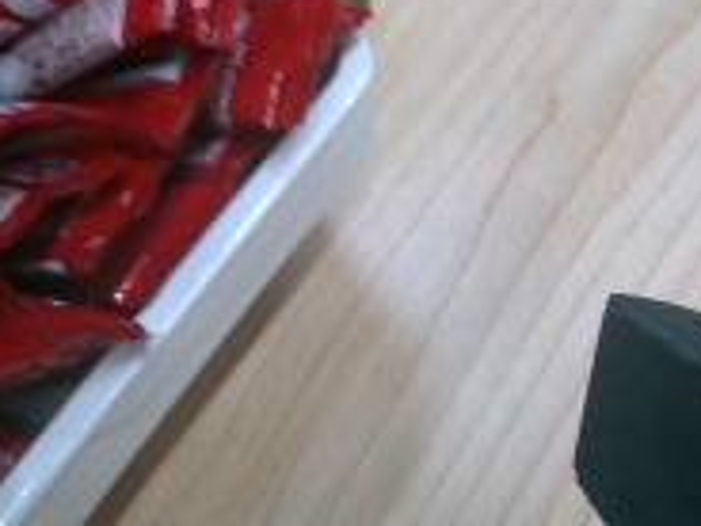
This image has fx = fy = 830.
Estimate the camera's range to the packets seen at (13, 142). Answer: ~4.7 inches
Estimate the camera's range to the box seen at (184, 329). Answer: ~5.1 inches
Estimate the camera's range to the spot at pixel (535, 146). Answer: ~8.6 inches
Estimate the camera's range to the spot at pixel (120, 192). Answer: ~5.0 inches
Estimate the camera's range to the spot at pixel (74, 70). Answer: ~5.0 inches
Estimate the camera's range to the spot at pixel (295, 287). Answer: ~8.0 inches
